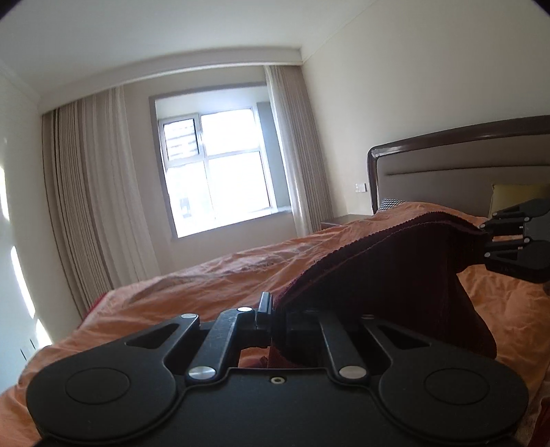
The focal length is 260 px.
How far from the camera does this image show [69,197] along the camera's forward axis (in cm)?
203.8

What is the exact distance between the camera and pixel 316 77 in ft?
8.43

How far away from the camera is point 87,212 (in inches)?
84.23

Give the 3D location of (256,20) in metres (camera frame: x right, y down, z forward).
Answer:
(-0.205, -2.130, 1.854)

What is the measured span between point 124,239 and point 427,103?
297.6 centimetres

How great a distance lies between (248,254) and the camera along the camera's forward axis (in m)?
1.47

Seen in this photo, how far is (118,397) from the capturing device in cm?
4.4

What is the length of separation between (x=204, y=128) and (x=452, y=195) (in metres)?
3.14

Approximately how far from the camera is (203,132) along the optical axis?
3272mm

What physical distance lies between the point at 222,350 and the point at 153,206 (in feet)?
9.20

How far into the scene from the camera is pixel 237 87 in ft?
8.93

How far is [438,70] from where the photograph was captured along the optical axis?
1199 mm

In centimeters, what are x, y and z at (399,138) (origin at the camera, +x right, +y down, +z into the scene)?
(96.4, -78.5, 178.0)

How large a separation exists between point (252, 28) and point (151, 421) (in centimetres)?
292.1

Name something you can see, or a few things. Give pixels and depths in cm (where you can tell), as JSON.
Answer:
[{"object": "headboard", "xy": [447, 165], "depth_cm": 131.3}, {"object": "orange bed", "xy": [206, 285], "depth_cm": 76.1}, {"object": "yellow pillow", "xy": [516, 196]}]

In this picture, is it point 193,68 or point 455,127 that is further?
point 193,68

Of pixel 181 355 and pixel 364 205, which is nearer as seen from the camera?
pixel 181 355

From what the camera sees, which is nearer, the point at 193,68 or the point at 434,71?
the point at 434,71
